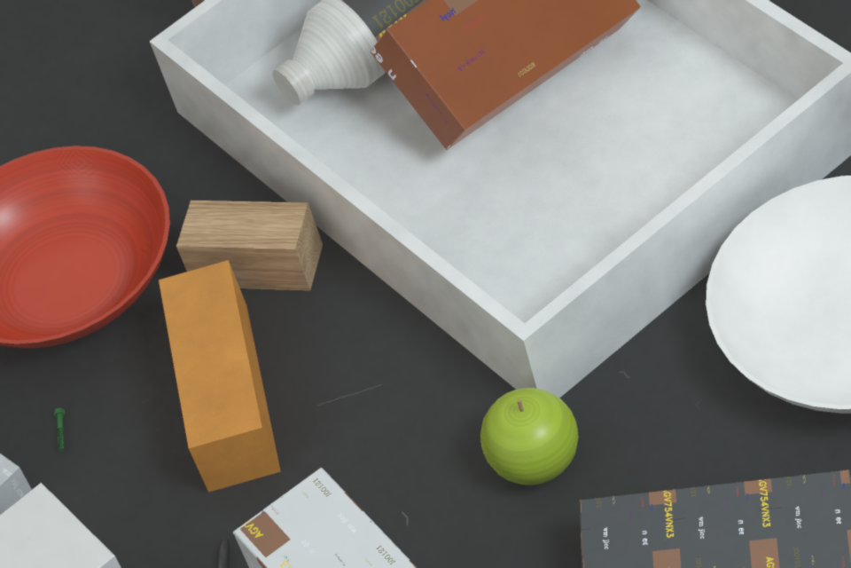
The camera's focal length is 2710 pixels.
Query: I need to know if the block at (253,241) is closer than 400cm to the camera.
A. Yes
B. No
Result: A
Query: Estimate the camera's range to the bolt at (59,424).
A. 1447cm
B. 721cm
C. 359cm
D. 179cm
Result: D
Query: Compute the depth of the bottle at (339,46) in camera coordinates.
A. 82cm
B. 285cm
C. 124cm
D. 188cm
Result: D
